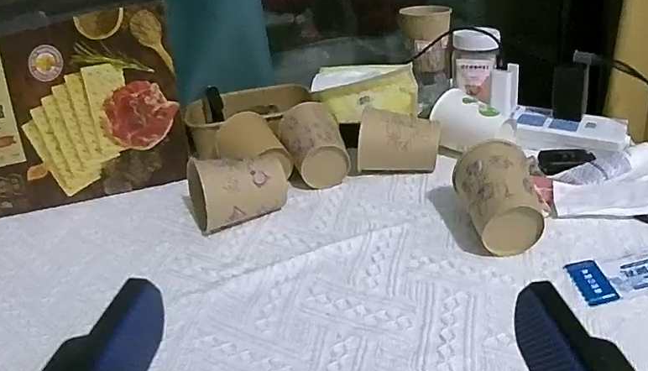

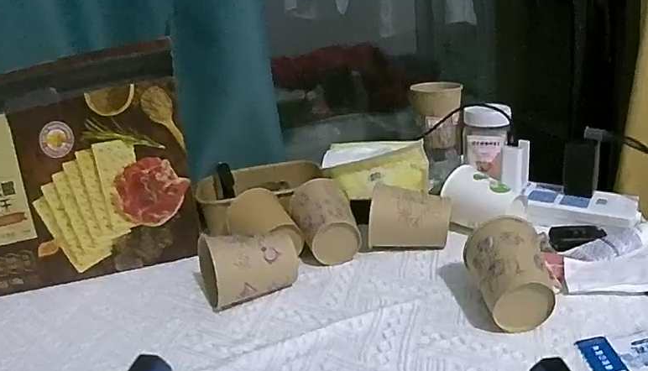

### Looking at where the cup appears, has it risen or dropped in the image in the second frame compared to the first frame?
Dropped.

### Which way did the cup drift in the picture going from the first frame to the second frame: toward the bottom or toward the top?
Toward the bottom.

